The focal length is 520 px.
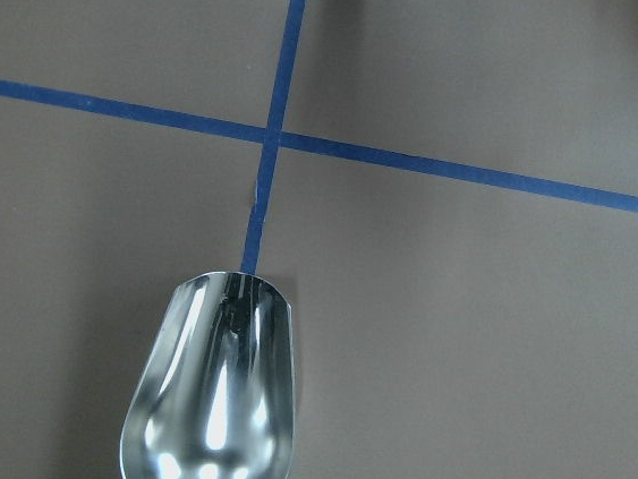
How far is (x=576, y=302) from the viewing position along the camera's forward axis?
0.34 m

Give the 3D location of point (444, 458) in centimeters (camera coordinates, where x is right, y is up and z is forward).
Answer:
(8.2, -14.2, 33.8)

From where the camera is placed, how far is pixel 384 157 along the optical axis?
34.0 centimetres

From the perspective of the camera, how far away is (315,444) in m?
0.34

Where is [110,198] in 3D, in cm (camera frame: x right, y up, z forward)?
(-13.3, 2.6, 33.4)

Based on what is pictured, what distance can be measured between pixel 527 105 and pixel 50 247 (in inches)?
12.61

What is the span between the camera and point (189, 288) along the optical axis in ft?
1.06

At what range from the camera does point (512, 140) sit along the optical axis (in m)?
0.34

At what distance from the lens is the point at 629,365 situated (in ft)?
1.12

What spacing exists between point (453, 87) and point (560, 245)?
0.12m

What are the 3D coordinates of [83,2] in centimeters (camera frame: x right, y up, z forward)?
(-15.0, 15.1, 33.5)

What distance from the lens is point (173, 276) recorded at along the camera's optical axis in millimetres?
335

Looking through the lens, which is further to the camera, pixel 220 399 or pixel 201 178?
pixel 201 178

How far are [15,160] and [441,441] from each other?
32.7 centimetres

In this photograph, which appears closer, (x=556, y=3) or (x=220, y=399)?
(x=220, y=399)

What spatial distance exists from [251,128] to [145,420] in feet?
0.62

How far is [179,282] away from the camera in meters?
0.34

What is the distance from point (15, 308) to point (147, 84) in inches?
6.51

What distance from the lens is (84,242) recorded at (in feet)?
1.09

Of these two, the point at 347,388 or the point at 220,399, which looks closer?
the point at 220,399

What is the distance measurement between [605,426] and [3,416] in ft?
1.27
